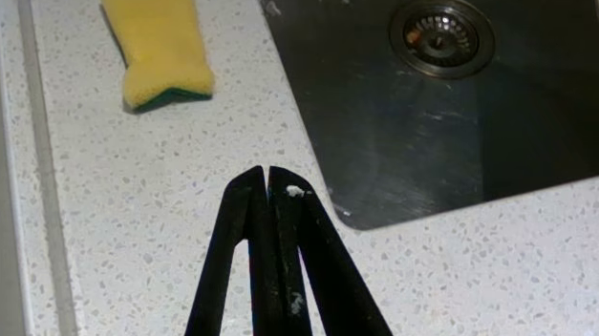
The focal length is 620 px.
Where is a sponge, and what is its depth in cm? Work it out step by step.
Pixel: (146, 2)
Opposite edges: (121, 49), (199, 31)
Apparent span = √((199 - 121)² + (49 - 31)²) = 80 px
Physical span ≈ 4.9 cm
Distance from the camera = focal length · physical span / apparent span = 620 · 4.9 / 80 = 38.0 cm
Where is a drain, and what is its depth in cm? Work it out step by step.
Pixel: (439, 26)
Opposite edges: (390, 31), (494, 43)
Apparent span = √((494 - 390)² + (43 - 31)²) = 105 px
Physical span ≈ 11.8 cm
Distance from the camera = focal length · physical span / apparent span = 620 · 11.8 / 105 = 69.7 cm
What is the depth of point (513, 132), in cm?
63.8
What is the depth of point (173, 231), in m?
0.351
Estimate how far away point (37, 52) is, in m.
0.405
